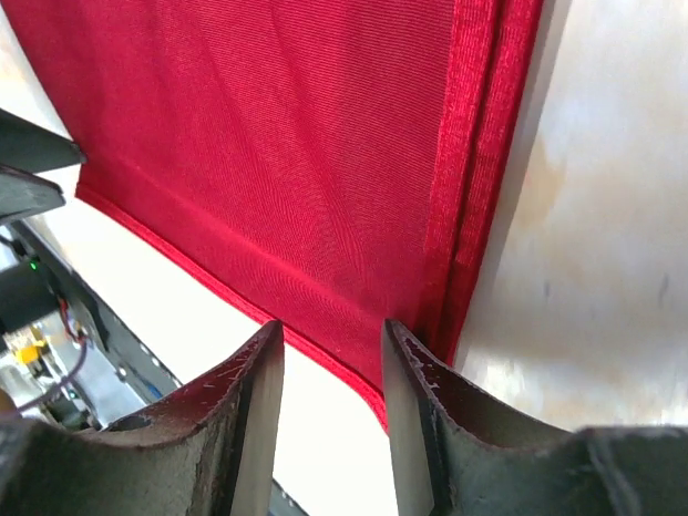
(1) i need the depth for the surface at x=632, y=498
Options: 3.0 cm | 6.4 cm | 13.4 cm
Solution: 3.0 cm
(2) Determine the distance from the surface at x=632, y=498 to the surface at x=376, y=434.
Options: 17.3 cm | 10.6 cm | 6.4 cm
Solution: 17.3 cm
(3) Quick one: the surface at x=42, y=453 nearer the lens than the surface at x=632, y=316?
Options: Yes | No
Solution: Yes
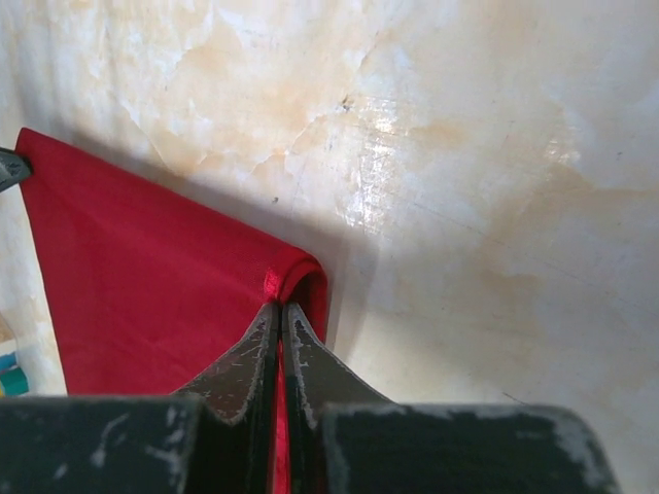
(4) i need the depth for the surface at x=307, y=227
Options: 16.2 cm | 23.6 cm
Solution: 16.2 cm
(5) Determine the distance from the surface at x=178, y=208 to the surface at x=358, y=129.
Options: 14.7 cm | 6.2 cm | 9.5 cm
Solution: 9.5 cm
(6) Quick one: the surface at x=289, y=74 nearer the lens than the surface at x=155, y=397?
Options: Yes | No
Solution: No
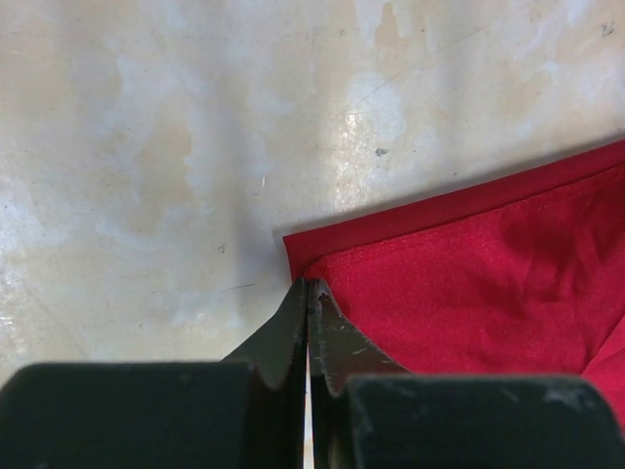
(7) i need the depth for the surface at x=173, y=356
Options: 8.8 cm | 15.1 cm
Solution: 15.1 cm
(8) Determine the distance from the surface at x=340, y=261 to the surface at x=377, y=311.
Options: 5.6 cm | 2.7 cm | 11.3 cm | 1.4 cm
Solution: 2.7 cm
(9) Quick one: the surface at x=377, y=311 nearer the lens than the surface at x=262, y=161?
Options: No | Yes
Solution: No
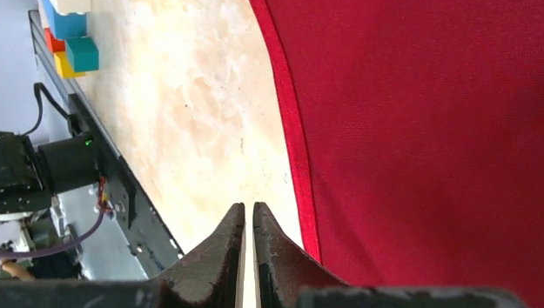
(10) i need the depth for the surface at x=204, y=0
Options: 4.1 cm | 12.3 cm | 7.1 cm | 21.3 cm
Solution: 21.3 cm
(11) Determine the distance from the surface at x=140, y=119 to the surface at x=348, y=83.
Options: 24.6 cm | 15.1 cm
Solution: 24.6 cm
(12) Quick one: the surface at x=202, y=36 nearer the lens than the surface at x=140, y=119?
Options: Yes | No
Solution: Yes
